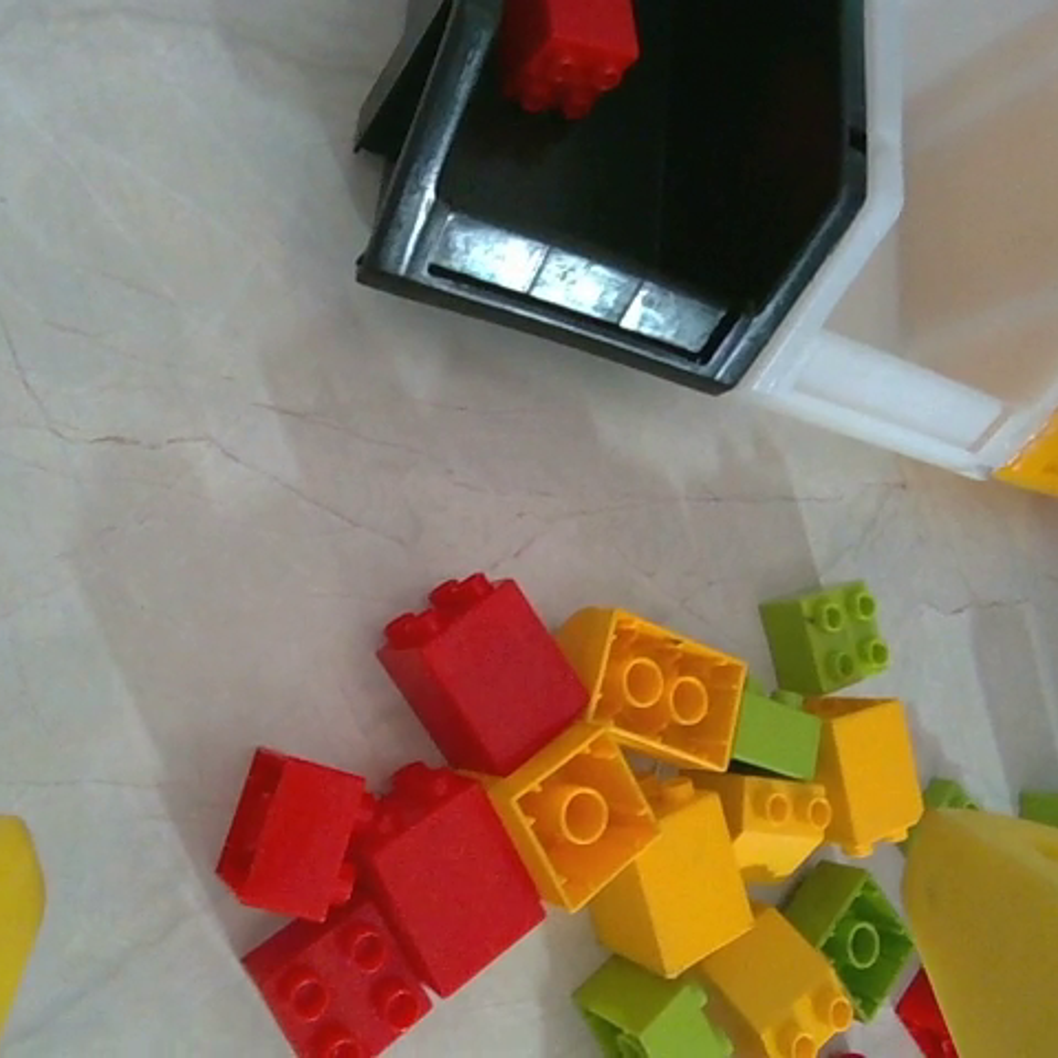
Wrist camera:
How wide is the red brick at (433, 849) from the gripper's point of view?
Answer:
~0.033 m.
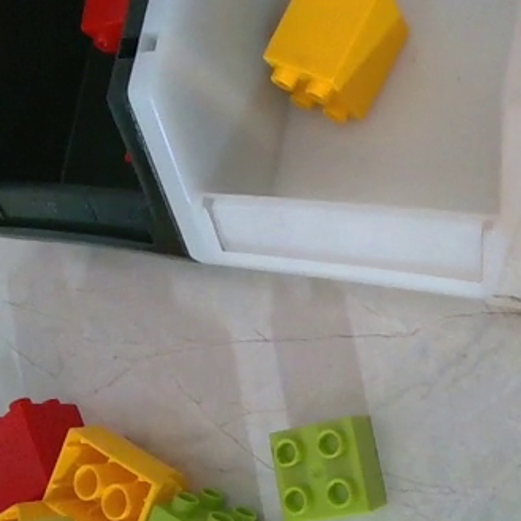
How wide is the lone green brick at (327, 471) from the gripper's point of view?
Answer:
~0.035 m.
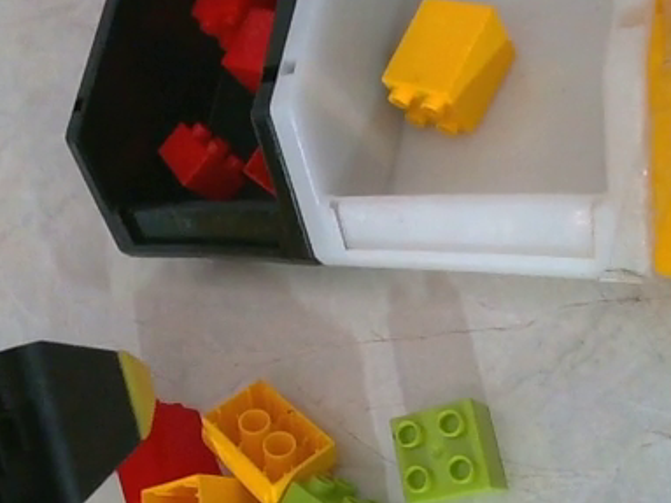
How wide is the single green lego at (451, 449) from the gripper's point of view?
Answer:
~0.035 m.
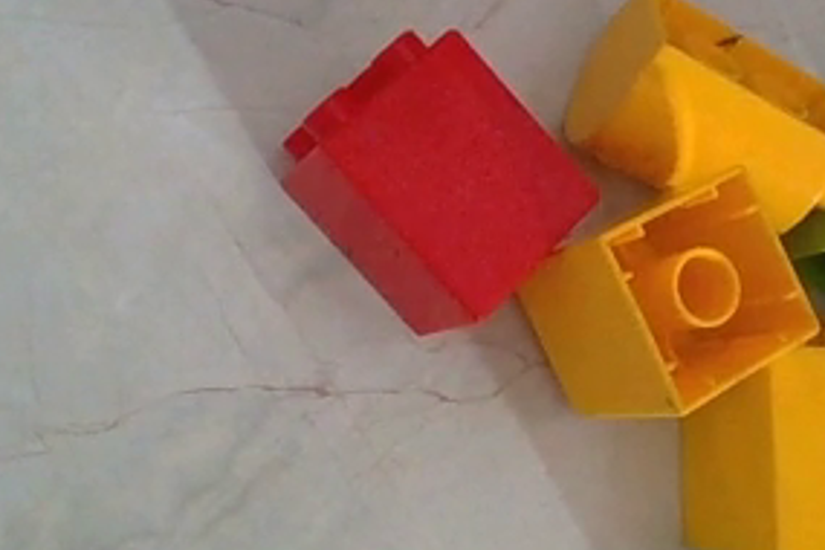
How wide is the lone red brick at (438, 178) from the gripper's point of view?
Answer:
~0.043 m.
